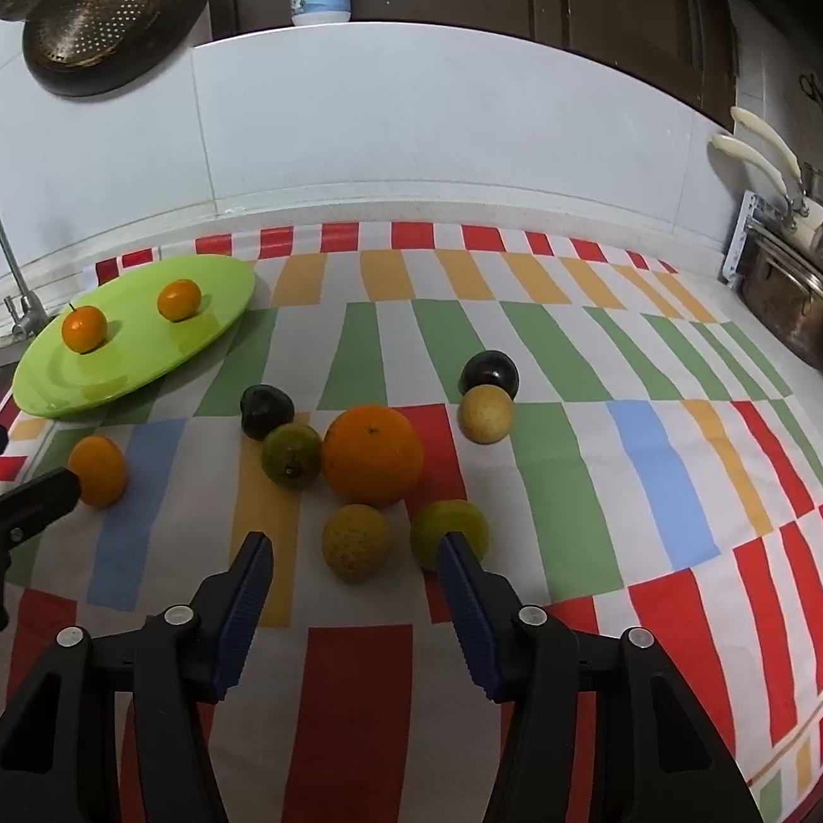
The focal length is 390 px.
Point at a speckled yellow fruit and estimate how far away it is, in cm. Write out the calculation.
Location: (487, 407)
Edges: (482, 443), (490, 384)
Size in pixels = sqrt((490 - 482)**2 + (443 - 384)**2) = 60 px
Physical size ~ 2.8 cm
Distance from the camera = focal length * physical size / size in pixels = 390 * 2.8 / 60 = 18.2 cm
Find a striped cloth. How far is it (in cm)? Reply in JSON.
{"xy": [663, 487], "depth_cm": 15.4}
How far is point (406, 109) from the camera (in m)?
0.281
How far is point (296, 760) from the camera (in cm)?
9.4
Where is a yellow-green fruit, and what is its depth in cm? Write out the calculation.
Location: (357, 532)
Edges: (329, 567), (382, 515)
Size in pixels = sqrt((382 - 329)**2 + (567 - 515)**2) = 74 px
Physical size ~ 2.6 cm
Distance from the camera = focal length * physical size / size in pixels = 390 * 2.6 / 74 = 13.7 cm
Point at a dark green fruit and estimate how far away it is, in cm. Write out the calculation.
Location: (266, 407)
Edges: (241, 423), (285, 394)
Size in pixels = sqrt((285 - 241)**2 + (423 - 394)**2) = 53 px
Physical size ~ 2.5 cm
Distance from the camera = focal length * physical size / size in pixels = 390 * 2.5 / 53 = 18.4 cm
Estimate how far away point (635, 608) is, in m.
0.117
